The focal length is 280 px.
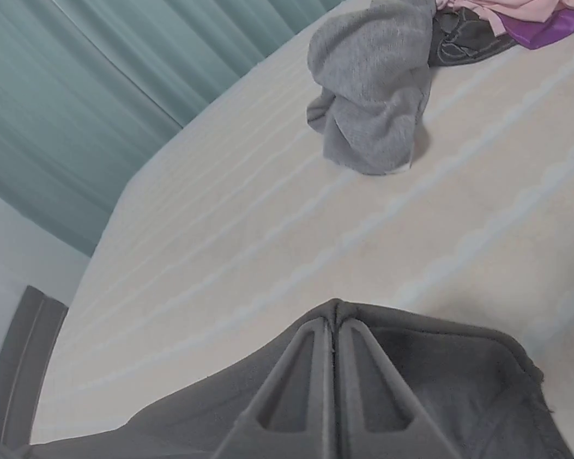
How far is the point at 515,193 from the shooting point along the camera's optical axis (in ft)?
0.552

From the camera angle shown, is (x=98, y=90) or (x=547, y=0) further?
(x=98, y=90)

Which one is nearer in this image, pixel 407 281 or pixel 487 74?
pixel 407 281

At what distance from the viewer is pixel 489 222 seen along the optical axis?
175 millimetres

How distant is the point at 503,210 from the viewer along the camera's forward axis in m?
0.171

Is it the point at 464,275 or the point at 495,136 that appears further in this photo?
the point at 495,136

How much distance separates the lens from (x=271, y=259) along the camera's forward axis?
0.319 metres

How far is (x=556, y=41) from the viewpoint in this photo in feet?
0.585

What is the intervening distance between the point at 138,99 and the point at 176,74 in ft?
0.886

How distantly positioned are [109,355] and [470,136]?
2.102ft

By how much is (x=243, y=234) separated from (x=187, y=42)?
1289 mm

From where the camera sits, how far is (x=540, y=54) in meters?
0.190

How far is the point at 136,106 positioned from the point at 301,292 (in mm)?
1587

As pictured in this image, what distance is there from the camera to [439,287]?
7.17 inches

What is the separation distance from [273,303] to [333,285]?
69 millimetres

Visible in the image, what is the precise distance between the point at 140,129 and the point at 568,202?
1798 mm

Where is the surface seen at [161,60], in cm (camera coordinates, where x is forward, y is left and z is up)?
(122.5, 67.2, 82.5)

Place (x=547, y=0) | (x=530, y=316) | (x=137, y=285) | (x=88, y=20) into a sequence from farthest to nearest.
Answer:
(x=88, y=20) > (x=137, y=285) > (x=547, y=0) > (x=530, y=316)

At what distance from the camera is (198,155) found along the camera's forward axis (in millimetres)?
743

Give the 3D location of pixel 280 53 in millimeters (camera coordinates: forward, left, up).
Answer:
(892, 38, 629)

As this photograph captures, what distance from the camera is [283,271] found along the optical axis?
296 millimetres

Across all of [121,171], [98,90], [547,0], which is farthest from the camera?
[121,171]

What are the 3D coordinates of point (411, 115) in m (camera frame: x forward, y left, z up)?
(0.246, -0.124, 0.111)
